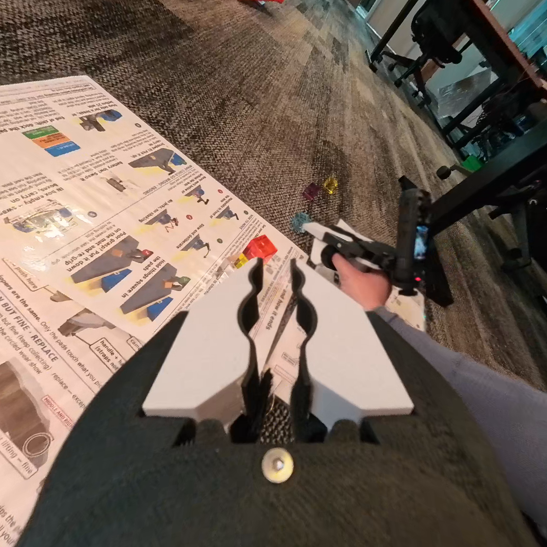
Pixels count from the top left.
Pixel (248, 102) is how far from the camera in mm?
656

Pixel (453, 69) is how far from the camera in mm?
4878

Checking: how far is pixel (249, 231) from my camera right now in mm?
421

